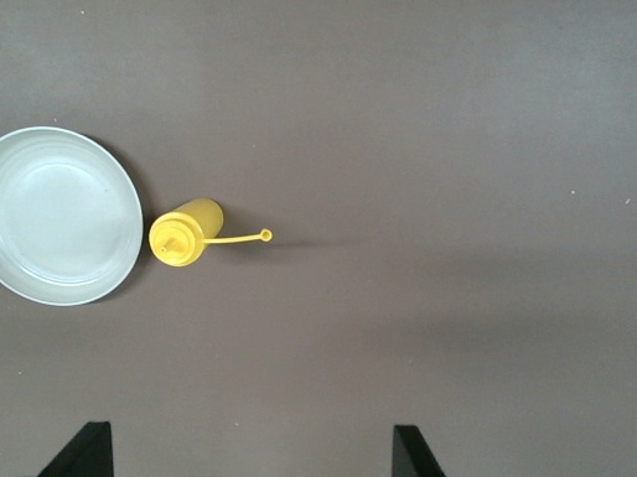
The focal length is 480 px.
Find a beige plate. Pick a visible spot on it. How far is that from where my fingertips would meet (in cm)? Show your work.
Where the fingertips would meet: pixel (256, 435), depth ~ 16.4 cm
Beige plate: pixel (52, 214), depth ~ 53.9 cm
Ahead = object depth - fingertip depth = 53.9 - 16.4 = 37.5 cm
Right of the fingertips ~ -25.5 cm
Down from the fingertips ~ -11.2 cm
Total distance = sqrt(ahead**2 + right**2 + down**2) = sqrt(37.5**2 + (-25.5)**2 + (-11.2)**2) = 46.7 cm
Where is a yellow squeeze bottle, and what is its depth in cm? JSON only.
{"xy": [186, 232], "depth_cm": 39.8}
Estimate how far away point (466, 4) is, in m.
0.493
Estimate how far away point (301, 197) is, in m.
0.540
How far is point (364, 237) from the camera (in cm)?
55.0
